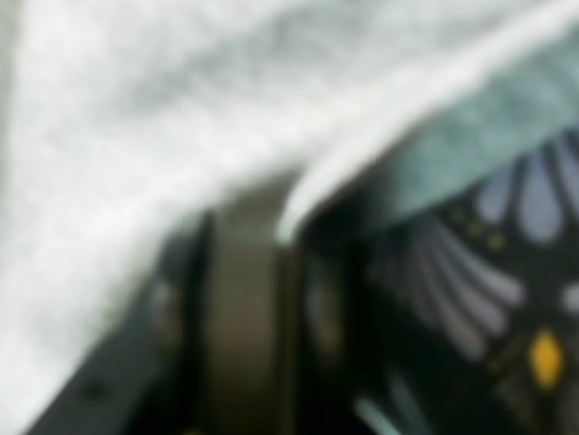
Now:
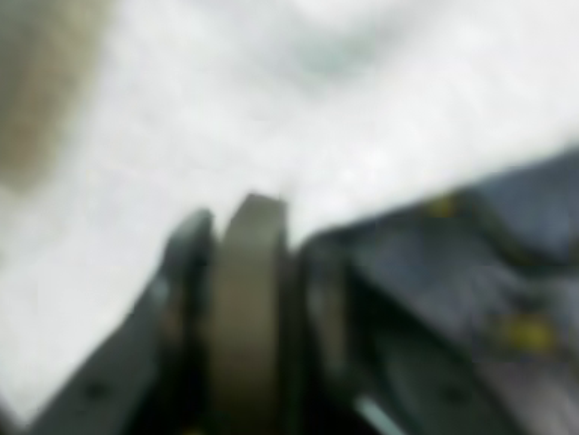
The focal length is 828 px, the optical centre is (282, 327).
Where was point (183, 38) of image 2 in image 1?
[96, 48]
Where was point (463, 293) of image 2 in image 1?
[448, 325]
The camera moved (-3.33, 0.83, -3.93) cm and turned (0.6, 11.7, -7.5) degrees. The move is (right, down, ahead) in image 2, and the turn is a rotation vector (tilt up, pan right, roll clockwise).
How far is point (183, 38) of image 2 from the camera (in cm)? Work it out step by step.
Same point in image 1: (96, 48)
Lens distortion: small
Without the rotation = (96, 48) rotated by (-0.6, -11.7, 7.5) degrees = (-50, 5)
Shift in x = -50 − 183 = -233 px
Pixels from centre = -50 − 282 = -332 px
Depth = (focal length × move right − pixels from centre × move ahead) ÷ shift = (828 × (-3.33) − (-332) × (-3.93)) ÷ (-233) = (-2757.24 − 1304.76) ÷ (-233) = -4062 ÷ (-233) = 17.4 cm
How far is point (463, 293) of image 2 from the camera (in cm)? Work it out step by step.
Same point in image 1: (448, 325)
Lens distortion: small
Without the rotation = (448, 325) rotated by (-0.6, -11.7, 7.5) degrees = (276, 344)
Shift in x = 276 − 463 = -187 px
Pixels from centre = 276 − 282 = -6 px
Depth = (focal length × move right − pixels from centre × move ahead) ÷ shift = (828 × (-3.33) − (-6) × (-3.93)) ÷ (-187) = (-2757.24 − 23.58) ÷ (-187) = -2780.82 ÷ (-187) = 14.9 cm
